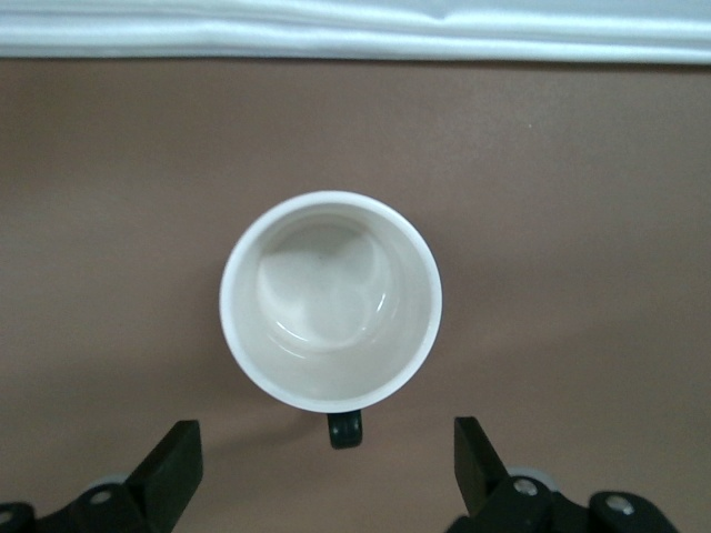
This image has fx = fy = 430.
Input: Give me the depth of pixel [613, 101].
Output: Roughly 27.9 cm
Input: How much is the distance from pixel [572, 314] to pixel [613, 101]?
Output: Roughly 14.3 cm
Input: What's the depth to pixel [417, 190]?
Output: Roughly 26.6 cm
Input: I'd like to know the distance between pixel [110, 204] and pixel [458, 227].
Output: Roughly 20.7 cm
Input: What's the camera depth reading for pixel [458, 227]?
Output: Roughly 27.1 cm
Input: Where along the depth axis is pixel [388, 156], counting from the camera?
Output: Roughly 26.3 cm
